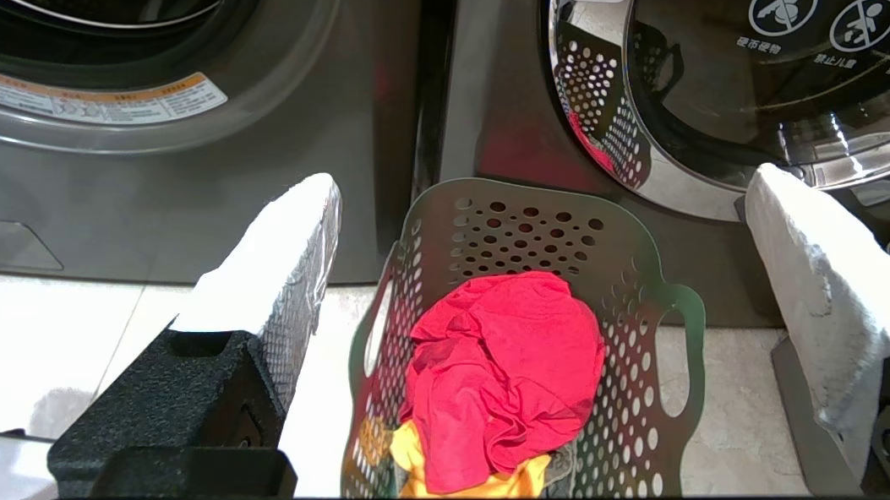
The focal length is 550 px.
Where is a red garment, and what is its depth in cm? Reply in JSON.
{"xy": [507, 361], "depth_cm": 63.2}
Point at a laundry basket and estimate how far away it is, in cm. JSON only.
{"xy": [484, 226], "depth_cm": 66.2}
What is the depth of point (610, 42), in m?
0.467
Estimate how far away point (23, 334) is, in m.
0.717
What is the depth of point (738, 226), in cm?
65.8
